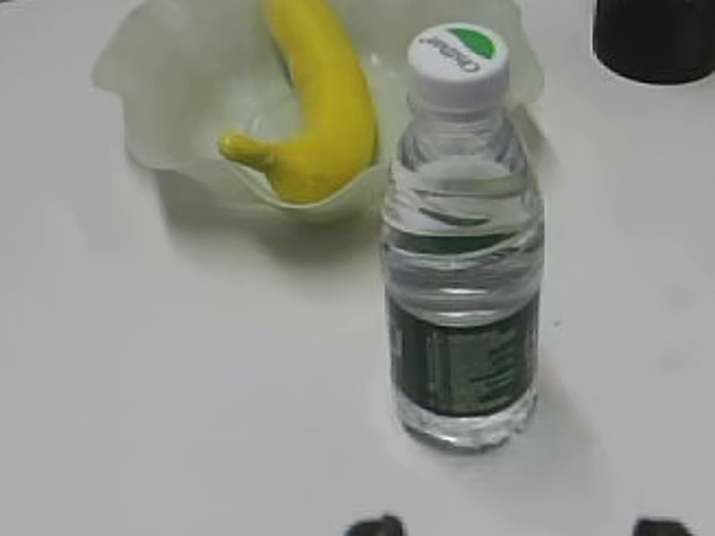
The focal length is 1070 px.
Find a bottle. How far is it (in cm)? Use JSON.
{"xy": [464, 261], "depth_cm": 34.9}
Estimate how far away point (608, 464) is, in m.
0.424
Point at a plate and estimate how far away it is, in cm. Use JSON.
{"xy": [189, 66], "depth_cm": 55.6}
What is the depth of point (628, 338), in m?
0.470
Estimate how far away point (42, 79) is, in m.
0.590
